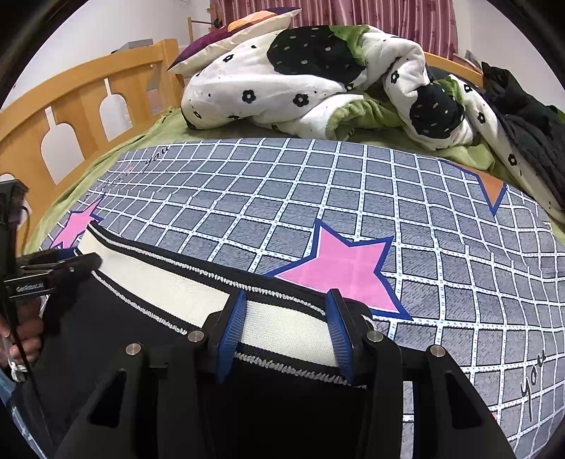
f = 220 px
viewer distance to the crumpled white flowered quilt at pixel x=300, y=84 (cm): 30.1
the surface at x=416, y=307 depth estimate (cm): 14.8
the surface at x=400, y=103 range from camera (cm): 28.6
camera-to-surface at x=110, y=216 distance (cm): 27.3
camera depth of the surface at x=375, y=97 (cm): 32.9
